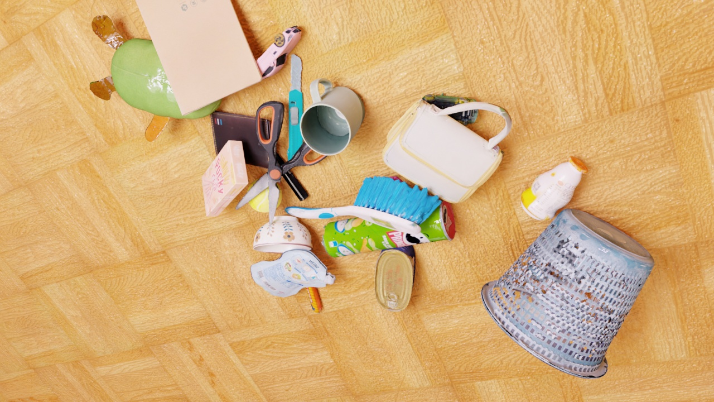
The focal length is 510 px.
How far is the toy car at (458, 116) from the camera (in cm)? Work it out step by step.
Edge pixels: (428, 94), (474, 122)
Actual span parallel to the image plane ~ 8.5 cm
Span in pixels = sqrt((474 - 428)**2 + (122 - 94)**2) = 54 px
Depth = focal length * actual span / span in pixels = 510 * 8.5 / 54 = 80.3 cm
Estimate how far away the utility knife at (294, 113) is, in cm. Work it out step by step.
Edge pixels: (294, 54), (291, 158)
Actual span parallel to the image plane ~ 18.2 cm
Span in pixels = sqrt((294 - 291)**2 + (158 - 54)**2) = 104 px
Depth = focal length * actual span / span in pixels = 510 * 18.2 / 104 = 89.2 cm
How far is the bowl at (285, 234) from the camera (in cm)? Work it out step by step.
Edge pixels: (253, 239), (311, 235)
Actual span parallel to the image plane ~ 11.1 cm
Span in pixels = sqrt((311 - 253)**2 + (239 - 235)**2) = 58 px
Depth = focal length * actual span / span in pixels = 510 * 11.1 / 58 = 97.6 cm
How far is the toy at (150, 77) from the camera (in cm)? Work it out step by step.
Edge pixels: (94, 17), (209, 114)
Actual span parallel to the image plane ~ 26.1 cm
Span in pixels = sqrt((209 - 94)**2 + (114 - 17)**2) = 150 px
Depth = focal length * actual span / span in pixels = 510 * 26.1 / 150 = 88.7 cm
